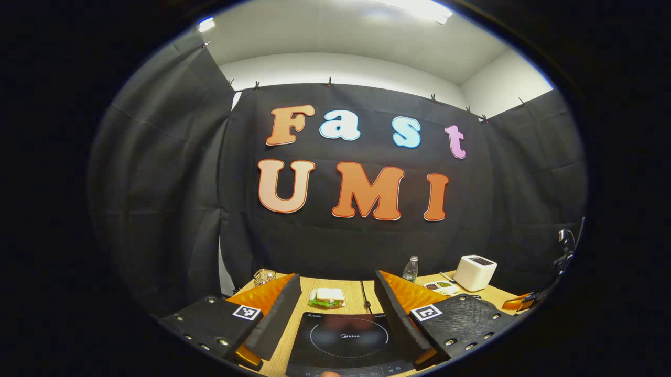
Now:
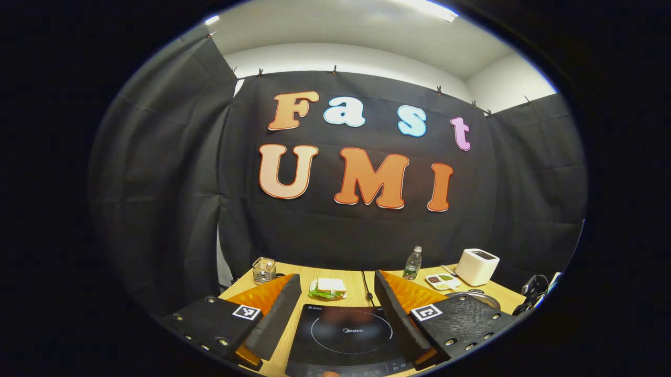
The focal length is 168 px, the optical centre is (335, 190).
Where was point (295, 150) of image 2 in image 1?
[293, 165]
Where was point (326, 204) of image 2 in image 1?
[324, 218]
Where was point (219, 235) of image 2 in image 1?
[221, 247]
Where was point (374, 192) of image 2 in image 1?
[370, 205]
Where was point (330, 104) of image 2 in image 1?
[326, 118]
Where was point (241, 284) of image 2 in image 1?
[242, 289]
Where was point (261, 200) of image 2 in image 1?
[261, 214]
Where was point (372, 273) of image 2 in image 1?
[371, 281]
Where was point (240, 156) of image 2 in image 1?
[239, 171]
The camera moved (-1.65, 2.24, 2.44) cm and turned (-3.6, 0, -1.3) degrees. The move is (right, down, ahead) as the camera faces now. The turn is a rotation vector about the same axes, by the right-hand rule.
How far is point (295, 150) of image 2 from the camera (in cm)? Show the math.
Same point in image 1: (293, 165)
Lens distortion: too large to triangulate
Estimated depth: about 82.5 cm
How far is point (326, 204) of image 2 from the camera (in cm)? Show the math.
Same point in image 1: (324, 218)
Lens distortion: small
Corrected for the turn = (324, 218) rotated by (3.6, 0, 1.3) degrees = (324, 207)
Disparity in y = 207 - 204 = 3 px, too small to triangulate
Estimated depth: about 83.9 cm
